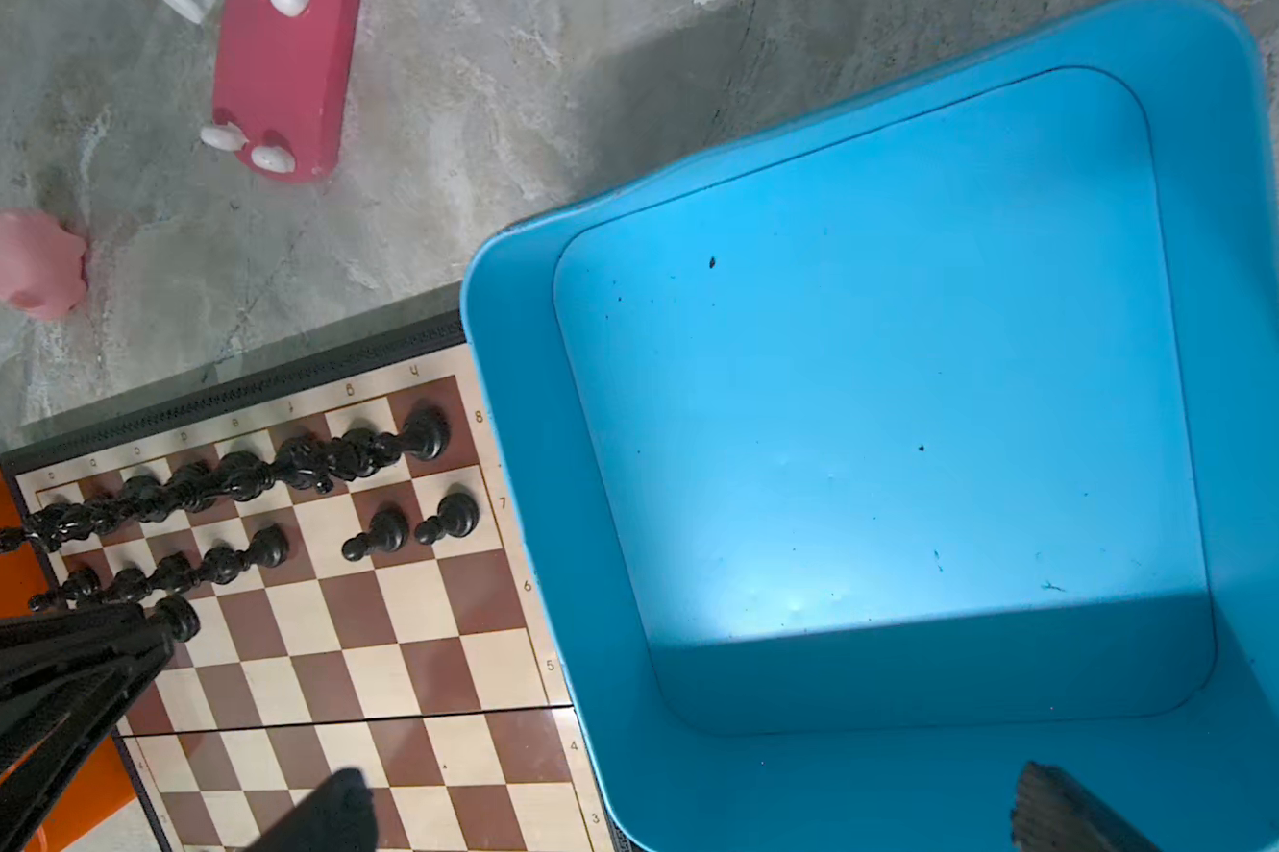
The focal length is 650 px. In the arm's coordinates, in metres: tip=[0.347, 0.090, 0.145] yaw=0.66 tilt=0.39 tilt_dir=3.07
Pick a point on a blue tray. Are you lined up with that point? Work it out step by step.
Blue tray: at (887, 373)
Going straight down, the gripper lands at: (801, 507)
Offset right in the image ≈ 0.025 m
Offset up in the image ≈ 0.044 m
Image right, in the arm's axes = (cos(yaw), sin(yaw)) = (cos(0.66), sin(0.66)) = (0.790, 0.613)
Image up, in the arm's axes = (-sin(yaw), cos(yaw)) = (-0.613, 0.790)
Move = offset right * image right + offset up * image up = 0.025 * (0.790, 0.613) + 0.044 * (-0.613, 0.790) = (-0.007, 0.050) m
New position = tip + move = (0.347, 0.090) + (-0.007, 0.050) = (0.340, 0.140) m
Length of the move = sqrt((-0.007)^2 + 0.050^2) = 0.050 m
Lined up (within 0.02 m)? 0.050 >= 0.02, so no
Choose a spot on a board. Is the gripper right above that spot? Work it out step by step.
Board: at (381, 665)
Going straight down, the gripper lands at: (801, 507)
Offset right in the image ≈ -0.173 m
Offset up in the image ≈ -0.077 m
Image right, in the arm's axes = (cos(yaw), sin(yaw)) = (cos(0.66), sin(0.66)) = (0.790, 0.613)
Image up, in the arm's axes = (-sin(yaw), cos(yaw)) = (-0.613, 0.790)
Move = offset right * image right + offset up * image up = -0.173 * (0.790, 0.613) + (-0.077) * (-0.613, 0.790) = (-0.089, -0.167) m
New position = tip + move = (0.347, 0.090) + (-0.089, -0.167) = (0.258, -0.077) m
Length of the move = sqrt((-0.089)^2 + (-0.167)^2) = 0.189 m
Lined up (within 0.02 m)? 0.189 >= 0.02, so no
